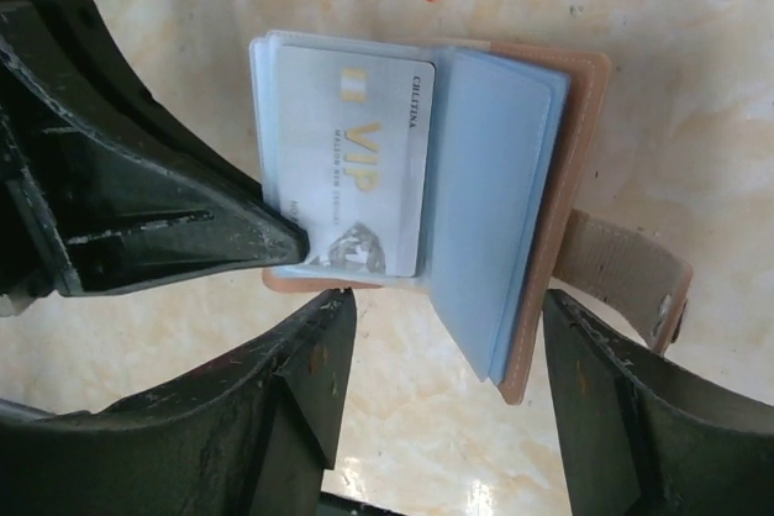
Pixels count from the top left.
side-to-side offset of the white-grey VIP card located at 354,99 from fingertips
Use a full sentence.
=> Centering the tool tip on the white-grey VIP card located at 354,99 calls for a sideways translation of 3.2 cm left.
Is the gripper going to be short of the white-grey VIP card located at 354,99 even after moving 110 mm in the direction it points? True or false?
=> False
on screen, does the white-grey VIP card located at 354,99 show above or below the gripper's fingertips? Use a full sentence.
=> In the photo, the white-grey VIP card located at 354,99 is above the gripper's fingertips.
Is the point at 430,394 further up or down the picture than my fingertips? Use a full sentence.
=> The point at 430,394 is further down in the picture.
